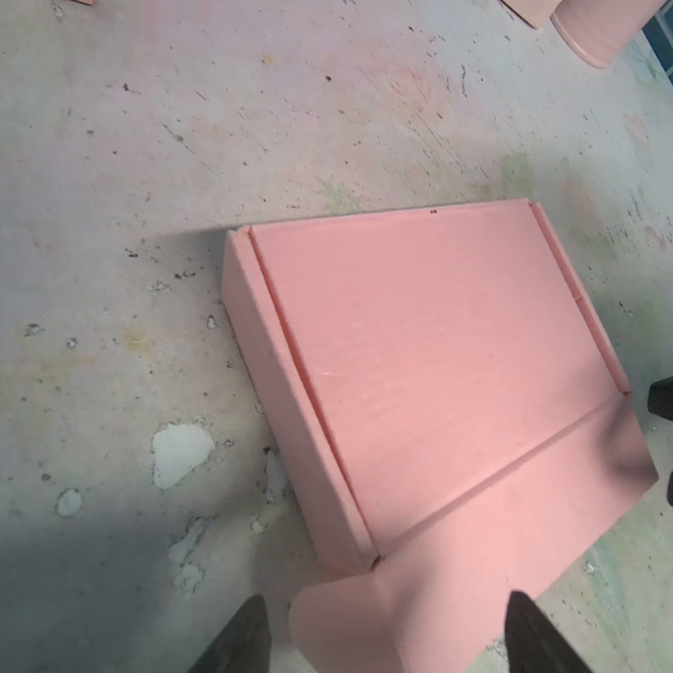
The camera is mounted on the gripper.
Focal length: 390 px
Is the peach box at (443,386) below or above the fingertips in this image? In the image, the peach box at (443,386) is above the fingertips.
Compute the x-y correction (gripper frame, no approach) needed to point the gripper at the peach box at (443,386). Move the gripper 0.023 m right and 0.023 m up.
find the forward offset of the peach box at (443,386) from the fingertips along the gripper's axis 0.064 m or so.
